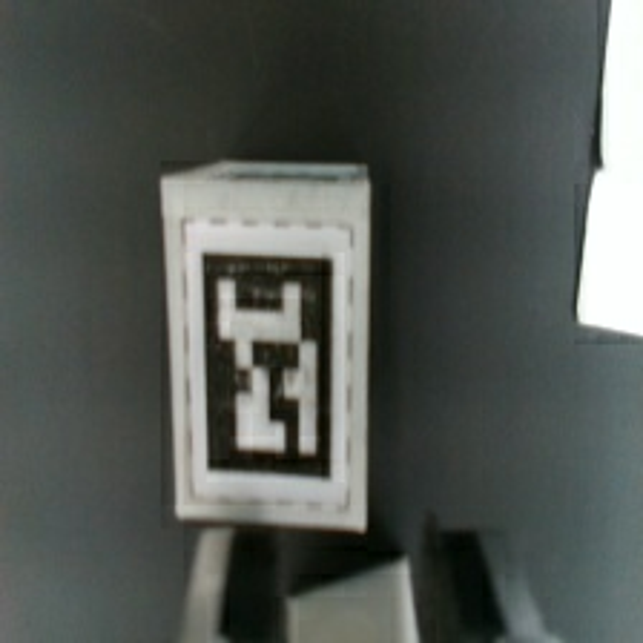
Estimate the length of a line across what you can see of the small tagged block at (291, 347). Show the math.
True span ≈ 3.0 cm
Edges: (170, 347), (365, 347)
Span in pixels = 365 - 170 = 195 px
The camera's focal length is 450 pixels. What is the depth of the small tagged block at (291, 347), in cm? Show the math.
Depth = focal length * true span / span in pixels = 450 * 3.0 / 195 = 6.9 cm
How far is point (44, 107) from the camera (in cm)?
9.7
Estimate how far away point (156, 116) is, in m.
0.10
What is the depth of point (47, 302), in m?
0.10
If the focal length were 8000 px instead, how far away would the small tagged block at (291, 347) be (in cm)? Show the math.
Depth = focal length * true span / span in pixels = 8000 * 3.0 / 195 = 123.1 cm
